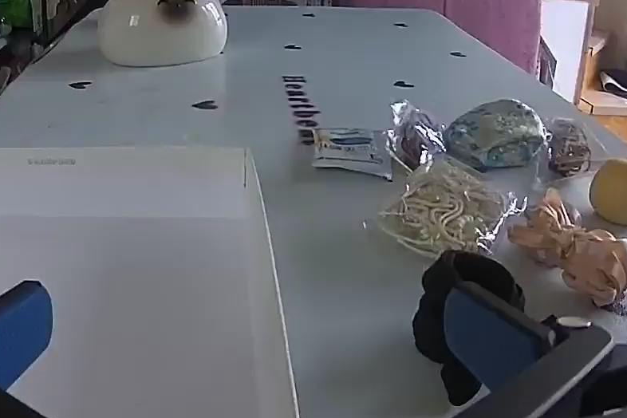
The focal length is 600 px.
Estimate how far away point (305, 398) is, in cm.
25.7
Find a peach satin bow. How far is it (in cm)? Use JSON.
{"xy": [597, 262], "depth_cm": 30.4}
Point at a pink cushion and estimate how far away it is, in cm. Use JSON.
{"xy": [495, 6], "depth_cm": 191.3}
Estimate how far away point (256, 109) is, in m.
0.62
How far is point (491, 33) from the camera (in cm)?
194.4
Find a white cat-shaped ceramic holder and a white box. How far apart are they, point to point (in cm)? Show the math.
White cat-shaped ceramic holder: at (150, 25), depth: about 75.2 cm
White box: at (150, 248), depth: about 36.8 cm
Offset in the image plane: about 23.1 cm
Depth offset = 75.2 - 36.8 = 38.4 cm
Total distance = sqrt(offset in the image plane^2 + depth offset^2) = sqrt(23.1^2 + 38.4^2) = 44.8 cm
